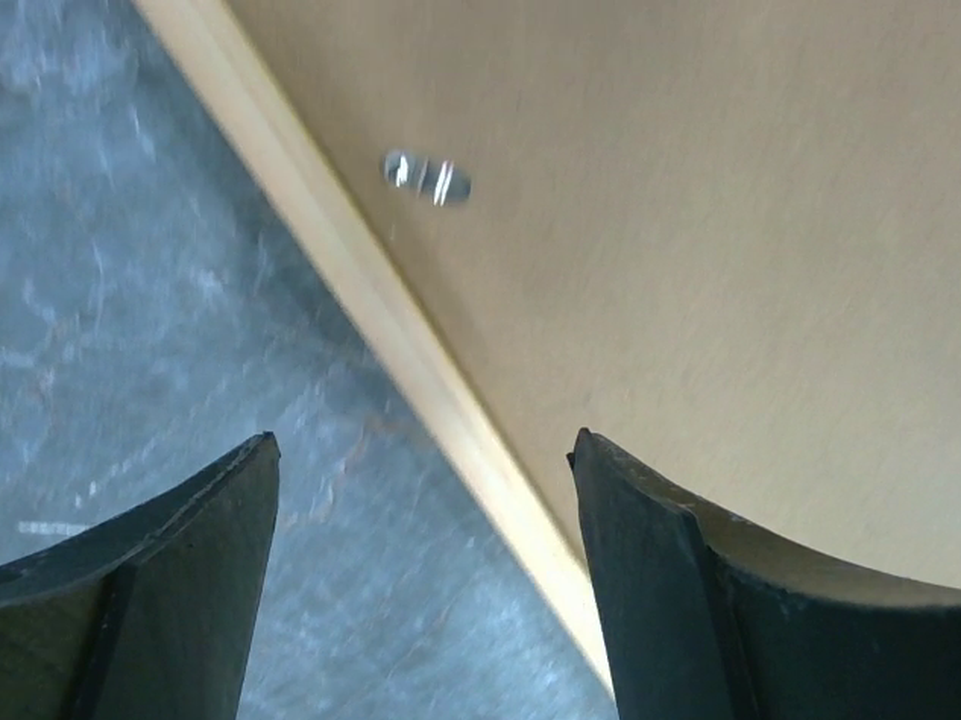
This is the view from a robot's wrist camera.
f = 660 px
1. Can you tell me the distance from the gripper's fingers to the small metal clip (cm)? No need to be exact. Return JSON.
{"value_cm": 7}
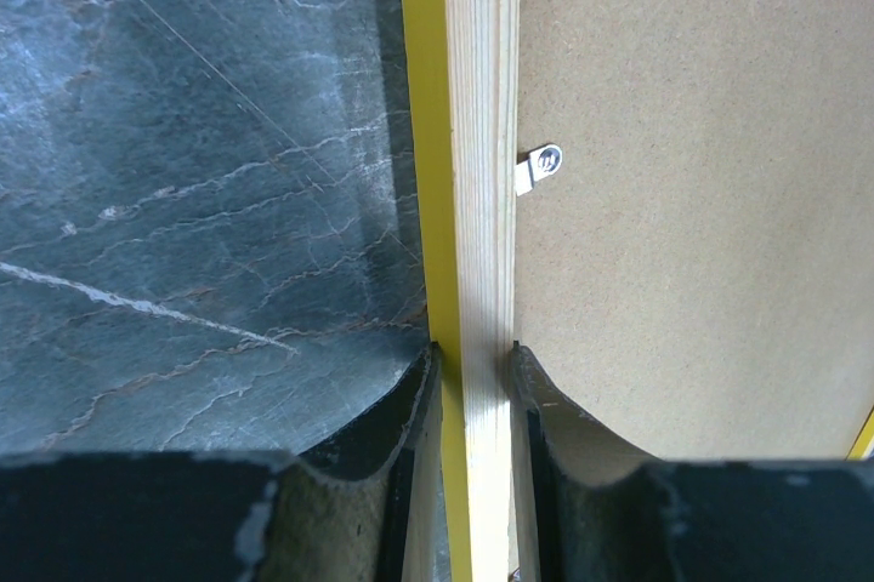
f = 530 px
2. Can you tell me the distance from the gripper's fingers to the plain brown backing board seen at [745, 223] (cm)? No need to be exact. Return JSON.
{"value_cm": 11}
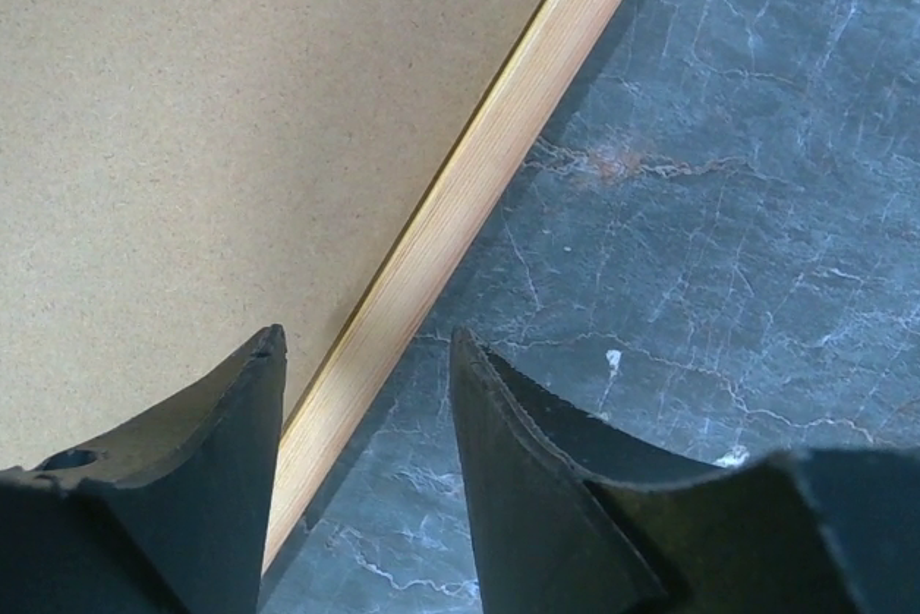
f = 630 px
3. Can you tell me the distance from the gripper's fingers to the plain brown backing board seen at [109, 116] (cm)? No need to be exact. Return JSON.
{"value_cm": 10}
